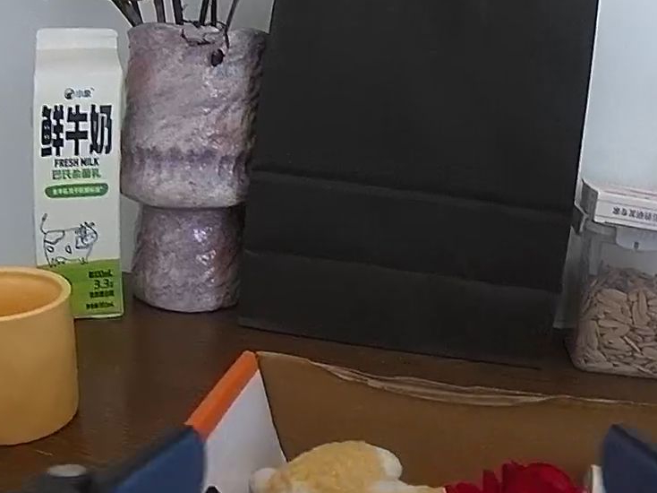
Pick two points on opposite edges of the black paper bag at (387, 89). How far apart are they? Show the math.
Actual span ≈ 24.9 cm
Edge pixels: (263, 74), (584, 115)
Apparent span = sqrt((584 - 263)^2 + (115 - 74)^2) = 324 px
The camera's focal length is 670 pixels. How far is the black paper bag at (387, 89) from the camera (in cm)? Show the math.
Distance from the camera = focal length * actual span / apparent span = 670 * 24.9 / 324 = 51.5 cm
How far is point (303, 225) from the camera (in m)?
0.53
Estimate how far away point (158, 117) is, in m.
0.50
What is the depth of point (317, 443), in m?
0.33
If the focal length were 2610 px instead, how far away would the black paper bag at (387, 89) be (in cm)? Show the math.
Distance from the camera = focal length * actual span / apparent span = 2610 * 24.9 / 324 = 200.6 cm
